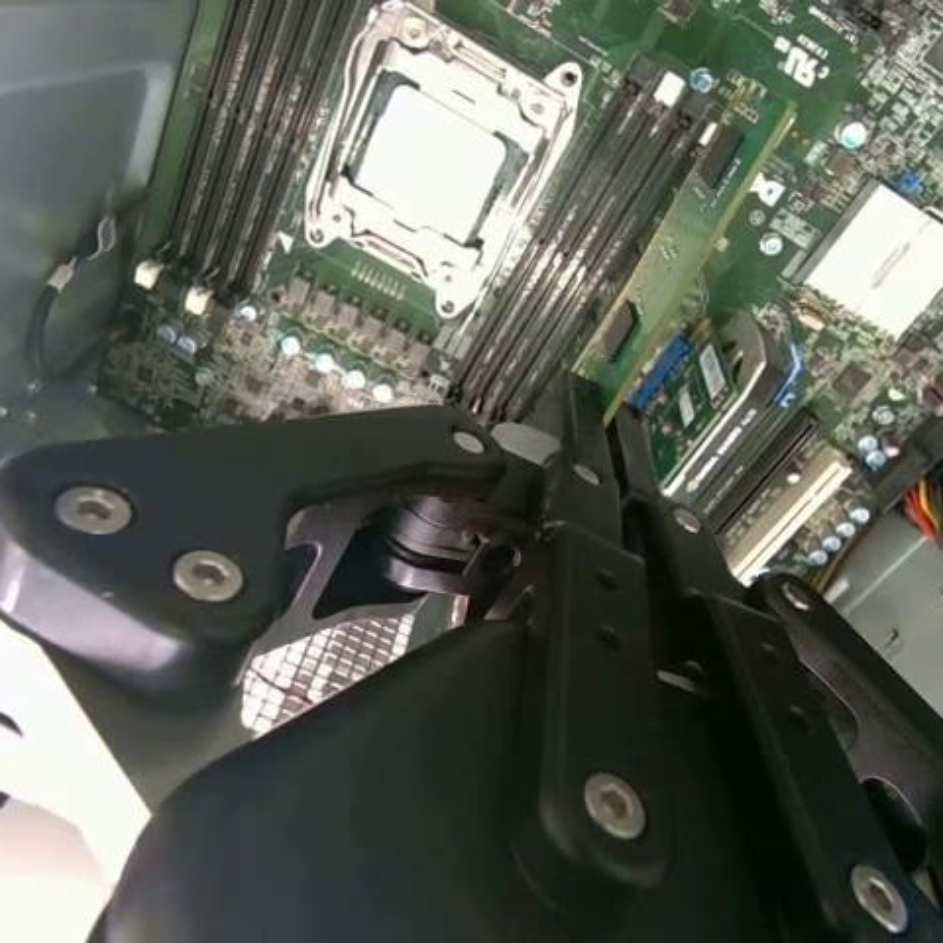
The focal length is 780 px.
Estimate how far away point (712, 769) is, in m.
0.09
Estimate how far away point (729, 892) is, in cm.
7.0
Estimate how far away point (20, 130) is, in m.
0.21
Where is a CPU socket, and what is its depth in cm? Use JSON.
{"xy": [444, 146], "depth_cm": 26.9}
